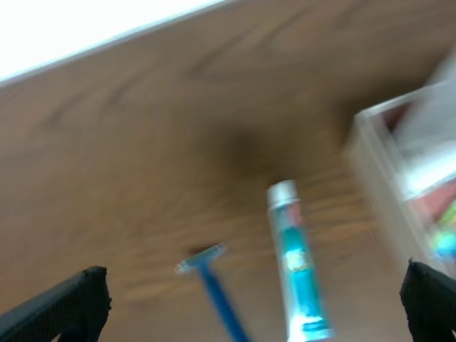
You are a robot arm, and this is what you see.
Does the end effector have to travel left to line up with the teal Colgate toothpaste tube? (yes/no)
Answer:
no
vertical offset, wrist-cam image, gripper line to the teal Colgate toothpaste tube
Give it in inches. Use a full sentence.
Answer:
Relative to where the jaws point in the wrist view, the teal Colgate toothpaste tube is 6.7 inches down.
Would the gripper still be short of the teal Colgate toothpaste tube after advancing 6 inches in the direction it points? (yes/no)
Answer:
no
